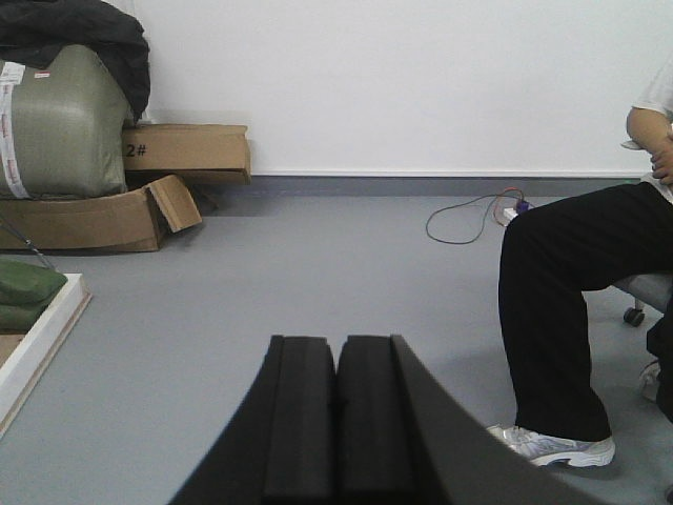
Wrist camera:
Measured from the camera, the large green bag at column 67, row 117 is 179 cm away.
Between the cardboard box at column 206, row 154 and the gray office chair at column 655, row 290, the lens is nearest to the gray office chair.
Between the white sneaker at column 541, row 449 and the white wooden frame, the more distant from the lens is the white wooden frame.
